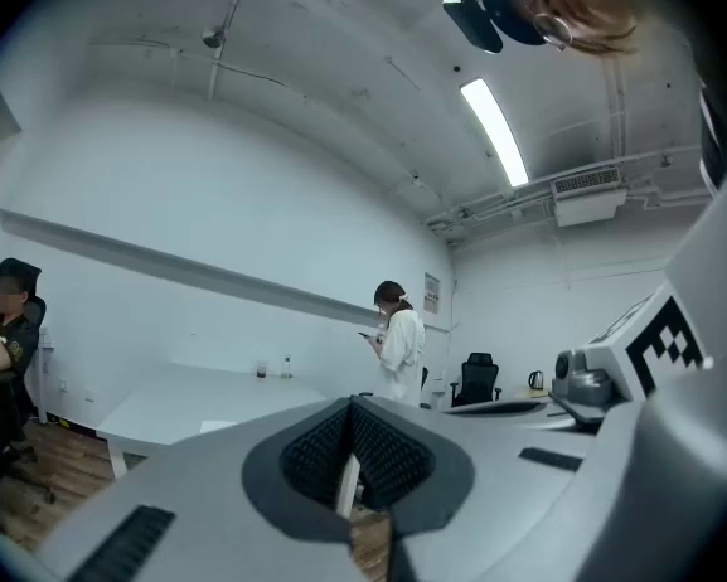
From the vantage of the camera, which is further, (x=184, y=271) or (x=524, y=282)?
(x=524, y=282)

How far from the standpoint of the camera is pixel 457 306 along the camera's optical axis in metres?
3.197

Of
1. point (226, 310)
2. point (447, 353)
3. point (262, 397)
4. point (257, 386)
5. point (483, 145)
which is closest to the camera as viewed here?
point (262, 397)

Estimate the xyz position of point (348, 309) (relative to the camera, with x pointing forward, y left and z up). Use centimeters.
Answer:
(193.9, 15.4, -18.7)

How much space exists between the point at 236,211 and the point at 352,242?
1.104 m

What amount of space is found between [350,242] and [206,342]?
1.557 metres

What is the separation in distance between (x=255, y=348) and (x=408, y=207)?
273.0 cm

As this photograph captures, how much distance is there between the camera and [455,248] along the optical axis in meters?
3.504

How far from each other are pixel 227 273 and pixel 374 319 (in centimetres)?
154.7

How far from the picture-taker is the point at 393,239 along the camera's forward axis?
2400 mm

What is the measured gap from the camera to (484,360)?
2431 millimetres

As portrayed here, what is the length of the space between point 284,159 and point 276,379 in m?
1.930

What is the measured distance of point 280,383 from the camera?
114.3 centimetres

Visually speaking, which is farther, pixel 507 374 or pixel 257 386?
pixel 507 374

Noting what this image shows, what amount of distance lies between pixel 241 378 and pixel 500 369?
320.7cm

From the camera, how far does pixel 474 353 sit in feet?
8.436

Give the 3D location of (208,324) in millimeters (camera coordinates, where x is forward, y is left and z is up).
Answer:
(1111, 1108, -227)

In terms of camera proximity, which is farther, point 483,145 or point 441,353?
point 441,353

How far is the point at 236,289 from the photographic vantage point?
1.285 m

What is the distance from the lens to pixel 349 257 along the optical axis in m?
1.882

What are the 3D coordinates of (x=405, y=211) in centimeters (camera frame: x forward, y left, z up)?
(269.9, -61.6, 117.8)

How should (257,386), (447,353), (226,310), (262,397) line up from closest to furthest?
(262,397), (257,386), (226,310), (447,353)

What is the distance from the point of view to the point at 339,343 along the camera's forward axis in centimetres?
181.0
